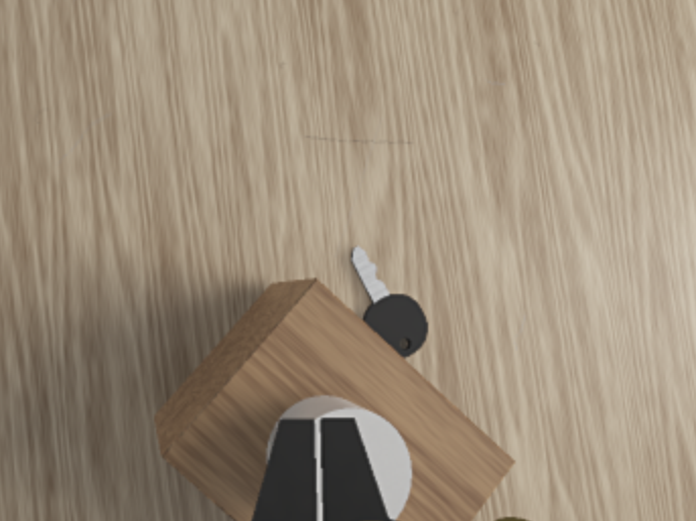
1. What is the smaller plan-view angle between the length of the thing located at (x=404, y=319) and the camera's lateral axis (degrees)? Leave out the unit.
62
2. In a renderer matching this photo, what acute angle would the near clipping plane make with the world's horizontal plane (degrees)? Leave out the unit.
15
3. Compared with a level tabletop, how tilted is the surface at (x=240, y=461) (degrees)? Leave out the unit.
0
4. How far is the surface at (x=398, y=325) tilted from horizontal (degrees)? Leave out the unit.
0
